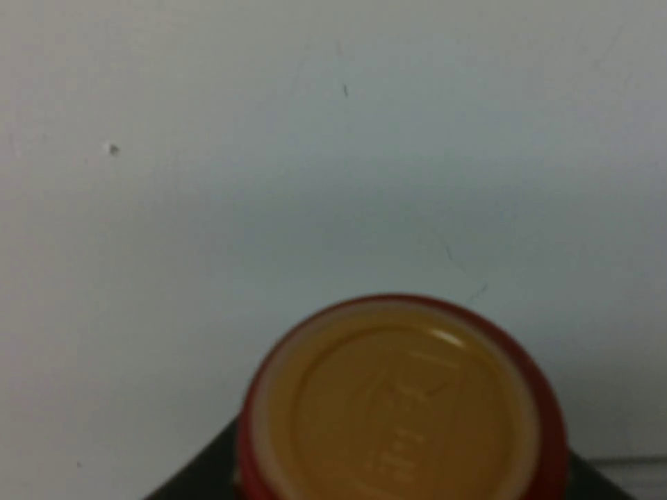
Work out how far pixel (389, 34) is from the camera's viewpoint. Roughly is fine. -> 5 inches
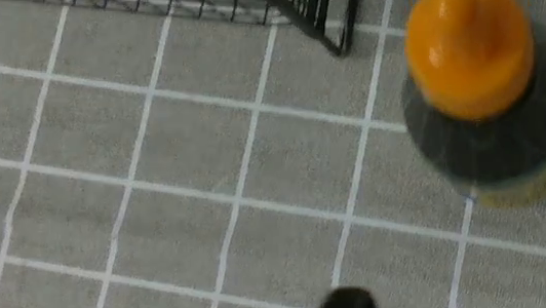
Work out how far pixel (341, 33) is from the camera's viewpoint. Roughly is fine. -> 16 inches
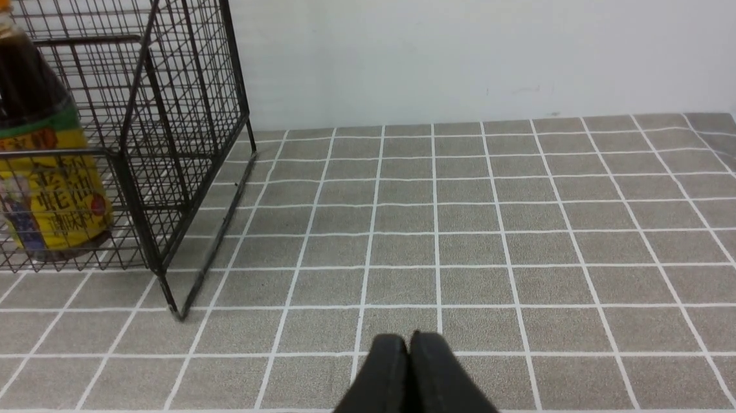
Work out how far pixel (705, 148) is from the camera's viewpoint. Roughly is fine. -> 20 inches
